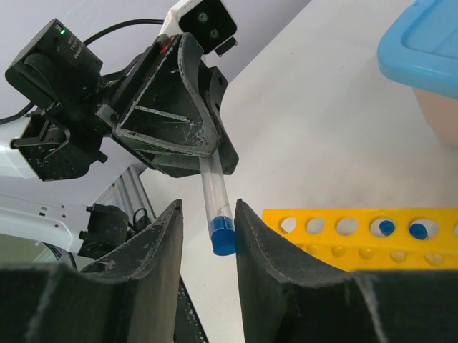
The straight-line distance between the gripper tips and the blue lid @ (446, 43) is 10.7 in.
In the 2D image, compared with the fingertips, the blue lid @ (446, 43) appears higher.
